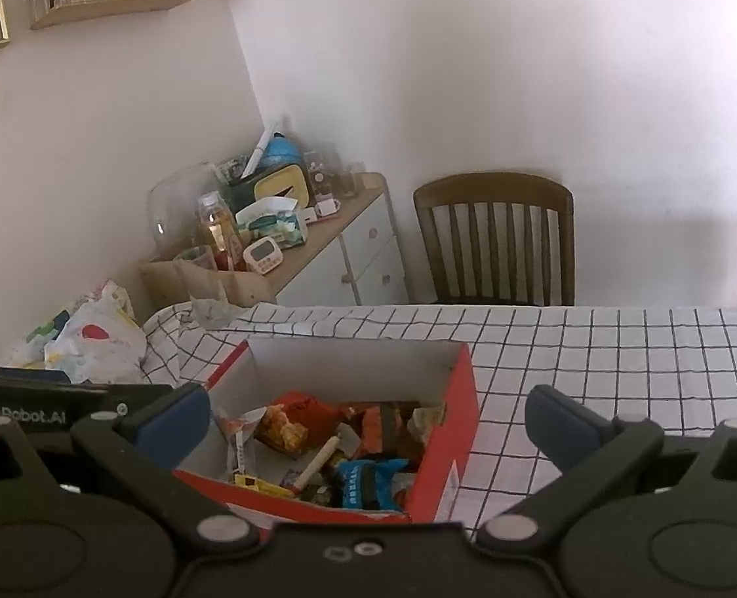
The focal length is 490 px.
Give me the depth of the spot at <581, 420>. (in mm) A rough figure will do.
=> 96
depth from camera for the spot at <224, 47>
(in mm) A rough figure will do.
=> 1183
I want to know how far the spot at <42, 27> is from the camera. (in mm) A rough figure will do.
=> 691
